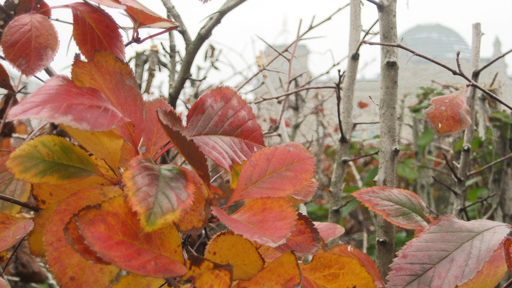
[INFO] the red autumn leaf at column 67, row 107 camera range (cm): 28.4
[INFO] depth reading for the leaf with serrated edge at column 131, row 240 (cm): 28.4
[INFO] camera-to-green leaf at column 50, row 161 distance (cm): 31.2
